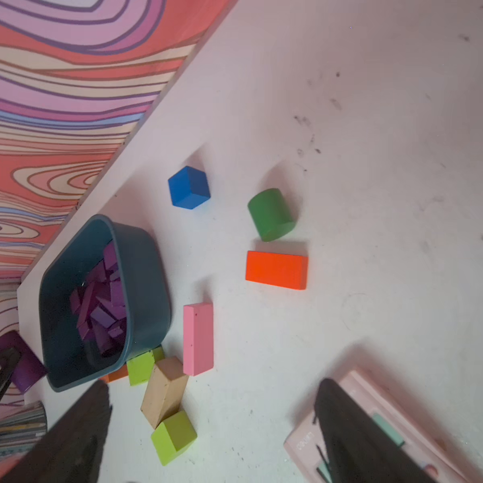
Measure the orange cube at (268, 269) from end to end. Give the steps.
True size ≈ 5.1 cm
Endpoints: (246, 267), (307, 273)
Size in pixels = √((307 − 246)² + (273 − 267)²) = 61 px
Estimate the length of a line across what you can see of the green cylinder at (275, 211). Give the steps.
True size ≈ 2.8 cm
Endpoints: (254, 222), (287, 206)
Size in pixels = √((287 − 254)² + (222 − 206)²) = 37 px
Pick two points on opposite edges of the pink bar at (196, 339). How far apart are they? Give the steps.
True size ≈ 3.1 cm
Endpoints: (183, 339), (213, 339)
Size in pixels = 213 − 183 = 30 px
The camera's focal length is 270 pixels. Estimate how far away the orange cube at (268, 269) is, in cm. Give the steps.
Distance = focal length × true size ÷ size in pixels = 270 × 5.1 ÷ 61 = 22.6 cm
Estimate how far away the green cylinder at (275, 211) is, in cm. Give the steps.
Distance = focal length × true size ÷ size in pixels = 270 × 2.8 ÷ 37 = 20.4 cm
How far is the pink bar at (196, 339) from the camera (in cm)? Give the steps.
Distance = focal length × true size ÷ size in pixels = 270 × 3.1 ÷ 30 = 27.9 cm
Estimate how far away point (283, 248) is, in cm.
23.3
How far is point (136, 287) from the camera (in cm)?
29.0
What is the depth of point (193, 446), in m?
0.290
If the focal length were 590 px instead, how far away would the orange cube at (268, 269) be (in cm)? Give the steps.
Distance = focal length × true size ÷ size in pixels = 590 × 5.1 ÷ 61 = 49.3 cm
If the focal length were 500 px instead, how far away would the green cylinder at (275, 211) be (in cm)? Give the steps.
Distance = focal length × true size ÷ size in pixels = 500 × 2.8 ÷ 37 = 37.8 cm
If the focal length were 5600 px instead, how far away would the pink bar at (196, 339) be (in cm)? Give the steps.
Distance = focal length × true size ÷ size in pixels = 5600 × 3.1 ÷ 30 = 578.7 cm
